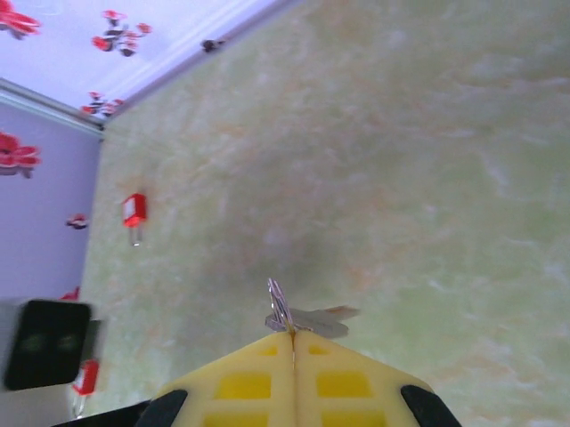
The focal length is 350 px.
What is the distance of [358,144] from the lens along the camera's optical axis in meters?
0.353

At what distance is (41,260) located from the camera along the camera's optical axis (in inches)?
27.72

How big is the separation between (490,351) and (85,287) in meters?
0.667

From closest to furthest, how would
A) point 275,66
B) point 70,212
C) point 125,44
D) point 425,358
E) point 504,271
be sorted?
point 504,271, point 425,358, point 275,66, point 125,44, point 70,212

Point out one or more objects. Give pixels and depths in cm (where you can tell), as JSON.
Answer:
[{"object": "key", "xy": [307, 320]}, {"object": "red padlock", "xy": [134, 210], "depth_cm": 56.3}]

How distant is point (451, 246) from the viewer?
0.281m

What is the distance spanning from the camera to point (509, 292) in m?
0.250

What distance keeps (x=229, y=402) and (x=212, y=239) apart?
41.0cm

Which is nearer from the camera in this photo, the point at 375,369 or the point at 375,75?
the point at 375,369

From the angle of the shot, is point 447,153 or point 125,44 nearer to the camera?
point 447,153

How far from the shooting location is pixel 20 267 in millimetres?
674

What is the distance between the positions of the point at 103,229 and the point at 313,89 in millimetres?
490

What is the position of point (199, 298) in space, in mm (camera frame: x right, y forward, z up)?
(-116, 453, -110)

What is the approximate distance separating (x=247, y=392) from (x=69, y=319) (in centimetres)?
15.5

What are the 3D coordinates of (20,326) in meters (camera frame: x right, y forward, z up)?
(-0.128, 0.164, -0.054)

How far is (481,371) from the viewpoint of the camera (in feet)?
0.824

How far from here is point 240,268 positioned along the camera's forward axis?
0.419 m

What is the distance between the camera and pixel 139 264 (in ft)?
1.827
